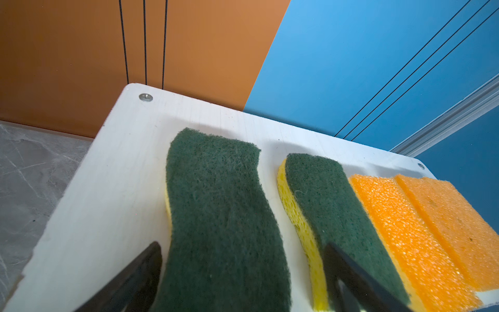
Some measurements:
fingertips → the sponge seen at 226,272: 1.2 centimeters
